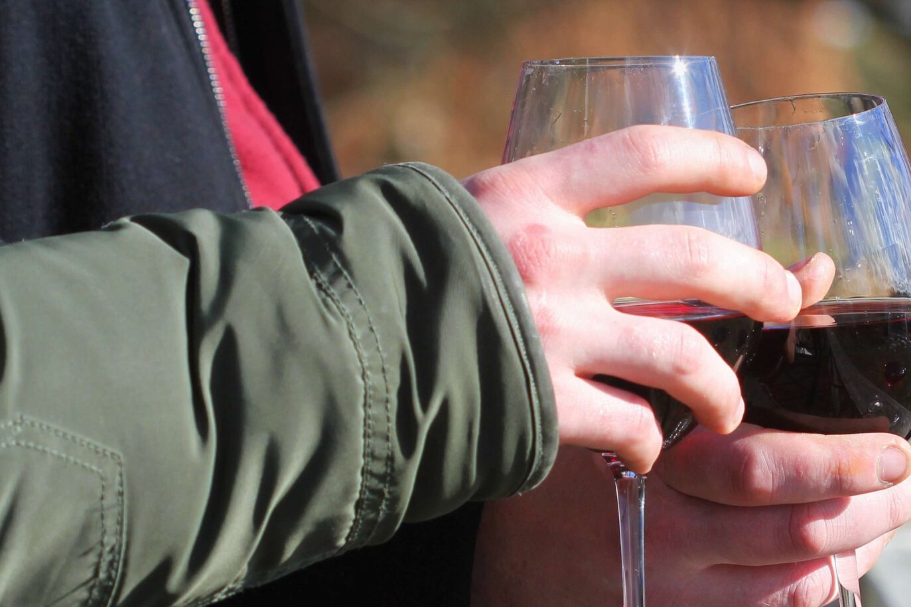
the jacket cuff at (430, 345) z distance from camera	74 centimeters
